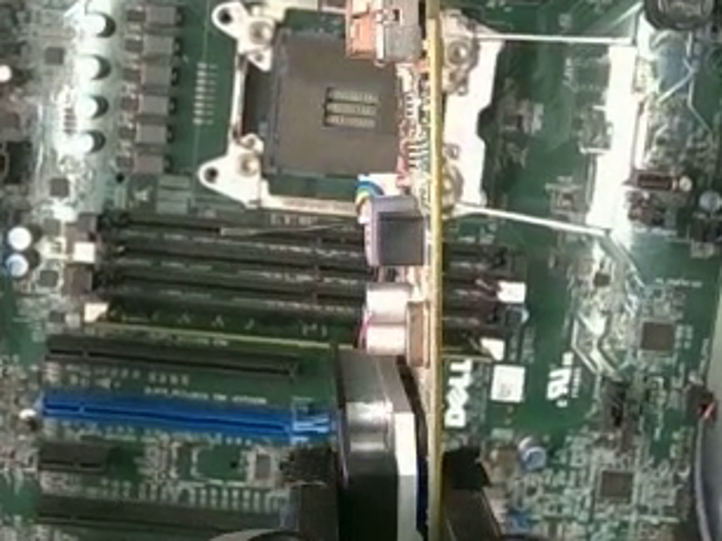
Q: In terms of distance to the camera, which is greater: the spot at pixel <396, 528> or the spot at pixel <313, 236>? Answer in a sentence.
A: The spot at pixel <313, 236> is further.
Q: In this photo, does the spot at pixel <530, 452> lie less than 820 mm from the point the shot was taken from?
A: Yes.
Q: Along the viewing direction, how far away is the spot at pixel <603, 346>? Tell me briefly.
A: Estimated at 347 mm.
Q: Work out how far the spot at pixel <184, 203> is from the camera's viewpoint. Answer in a sentence.
A: I'd say 329 mm.
Q: Work out how far the spot at pixel <208, 208> is from the camera's viewpoint. Answer in a sentence.
A: It's 329 mm away.
Q: Say the depth of the spot at pixel <243, 525>. Tell me briefly.
A: 350 mm or so.
Q: How far do you reckon the spot at pixel <603, 346> is from the spot at pixel <208, 208>? Tell me briefly.
A: Straight line: 153 mm.
